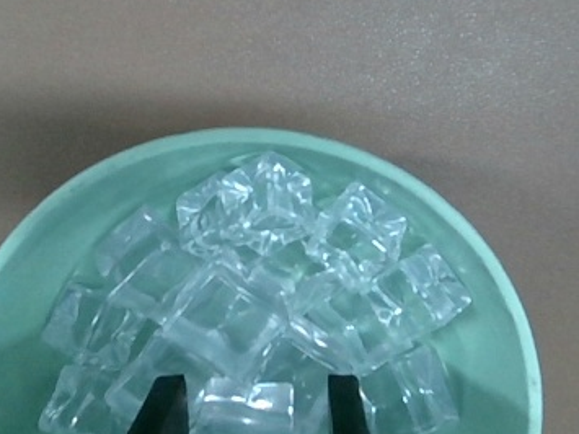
Camera-wise, the spot at pixel (486, 263) or the spot at pixel (36, 289), which is closer? Return JSON.
Answer:
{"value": "spot at pixel (486, 263)"}
Range to the mint-green bowl seen at (0, 343)? (in inches) Return JSON.
Answer:
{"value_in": 6.2}
Which of these is closer to the viewer: the spot at pixel (194, 87) or the spot at pixel (286, 261)? Return JSON.
Answer:
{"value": "spot at pixel (286, 261)"}
